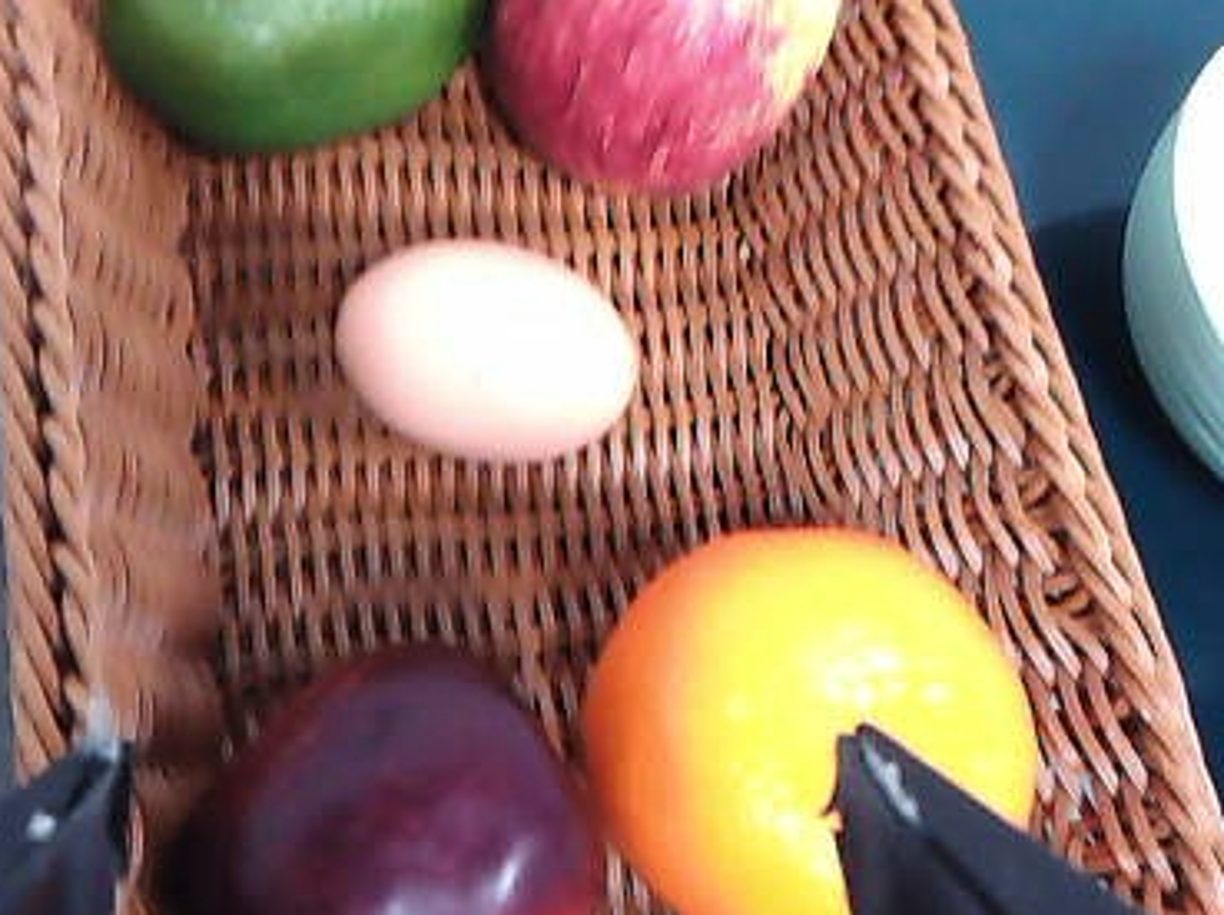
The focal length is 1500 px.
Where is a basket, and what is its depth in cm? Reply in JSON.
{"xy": [223, 532], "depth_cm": 30.1}
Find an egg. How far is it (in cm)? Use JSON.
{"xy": [479, 349], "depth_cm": 28.5}
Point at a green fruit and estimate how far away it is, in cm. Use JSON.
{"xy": [296, 1], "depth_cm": 29.0}
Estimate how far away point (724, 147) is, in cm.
31.3
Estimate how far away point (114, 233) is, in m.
0.29
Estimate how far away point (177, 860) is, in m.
0.24
